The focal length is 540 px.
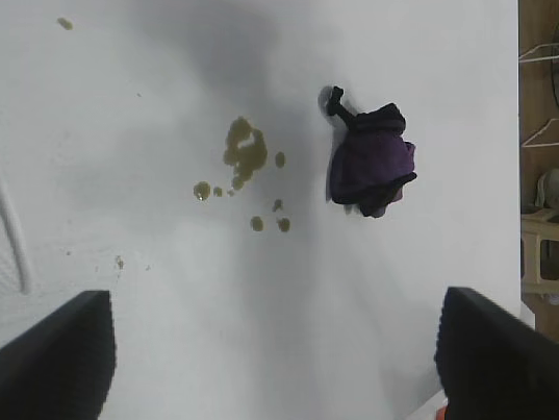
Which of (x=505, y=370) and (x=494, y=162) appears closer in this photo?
(x=505, y=370)

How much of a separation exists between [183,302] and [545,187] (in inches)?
110.69

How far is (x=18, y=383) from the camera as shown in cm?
8.2

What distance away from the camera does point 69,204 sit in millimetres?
266

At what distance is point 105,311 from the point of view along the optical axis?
11.8 cm

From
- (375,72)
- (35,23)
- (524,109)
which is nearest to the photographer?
(35,23)

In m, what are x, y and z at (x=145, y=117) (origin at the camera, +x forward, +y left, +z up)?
(0.290, 0.072, 0.050)

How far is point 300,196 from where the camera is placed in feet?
1.247

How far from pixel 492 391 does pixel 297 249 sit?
0.931 feet

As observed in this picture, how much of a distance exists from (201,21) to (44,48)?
0.312ft

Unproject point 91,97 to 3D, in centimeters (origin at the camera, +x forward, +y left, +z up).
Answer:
(26.9, 9.4, 5.6)

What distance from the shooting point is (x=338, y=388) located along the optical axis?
0.427 metres

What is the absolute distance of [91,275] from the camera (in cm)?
27.6

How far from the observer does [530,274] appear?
2.272 meters

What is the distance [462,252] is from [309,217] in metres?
0.255

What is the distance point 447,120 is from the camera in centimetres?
53.1

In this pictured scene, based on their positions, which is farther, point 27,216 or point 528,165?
point 528,165

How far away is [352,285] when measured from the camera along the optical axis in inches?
17.06

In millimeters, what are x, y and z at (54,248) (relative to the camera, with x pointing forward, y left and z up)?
(262, 109, -19)

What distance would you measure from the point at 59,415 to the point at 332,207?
0.323 metres

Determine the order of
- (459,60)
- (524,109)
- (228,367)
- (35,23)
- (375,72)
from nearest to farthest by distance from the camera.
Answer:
(35,23)
(228,367)
(375,72)
(459,60)
(524,109)

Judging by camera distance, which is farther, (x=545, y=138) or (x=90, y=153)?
(x=545, y=138)

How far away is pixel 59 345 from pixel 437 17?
1.628 feet
